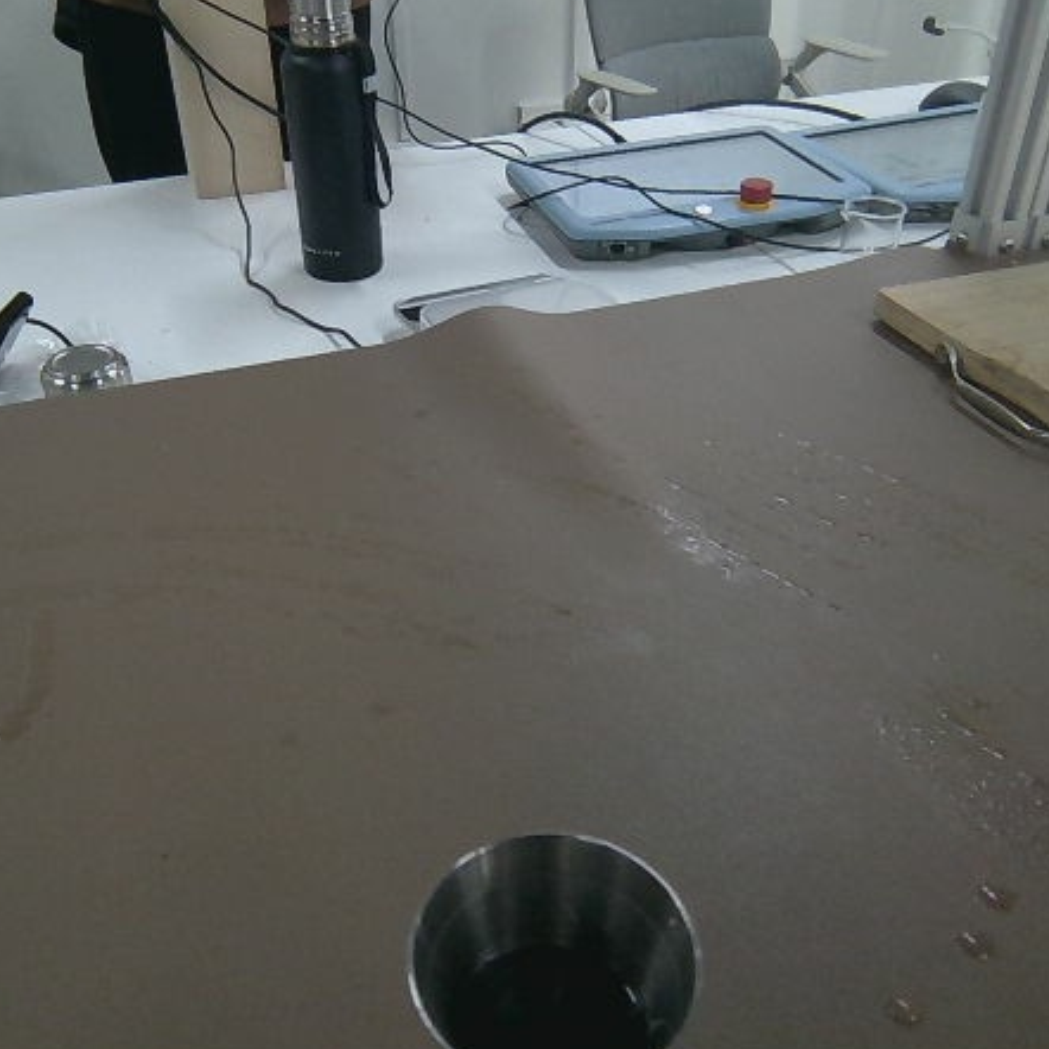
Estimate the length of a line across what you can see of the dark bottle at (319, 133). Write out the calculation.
Physical size ~ 7.2 cm
Edge pixels: (288, 136), (375, 130)
Size in the image = sqrt((375 - 288)**2 + (136 - 130)**2) = 87 px
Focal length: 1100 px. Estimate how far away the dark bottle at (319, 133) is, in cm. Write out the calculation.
Depth = focal length * physical size / size in the image = 1100 * 7.2 / 87 = 91.0 cm
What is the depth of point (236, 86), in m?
1.081
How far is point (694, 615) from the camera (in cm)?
42.1
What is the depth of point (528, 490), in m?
0.494
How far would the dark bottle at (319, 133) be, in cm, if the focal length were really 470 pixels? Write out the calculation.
Depth = focal length * physical size / size in the image = 470 * 7.2 / 87 = 38.9 cm
